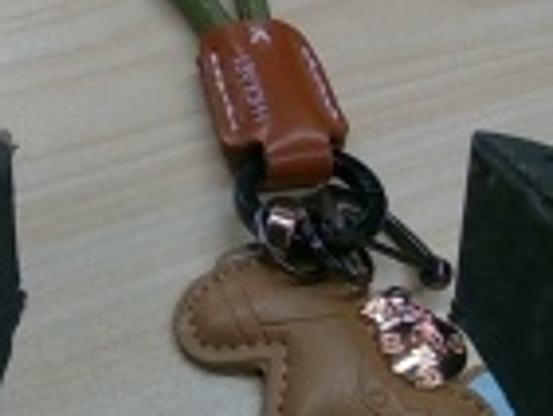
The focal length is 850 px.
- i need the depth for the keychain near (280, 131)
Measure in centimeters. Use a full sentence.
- The photo places the keychain near (280, 131) at a depth of 15.8 cm.
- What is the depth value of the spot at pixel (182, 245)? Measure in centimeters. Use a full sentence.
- The distance from the camera to the spot at pixel (182, 245) comes out to 15.3 cm.
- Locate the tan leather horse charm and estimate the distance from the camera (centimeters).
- (351, 402), 13.3 cm
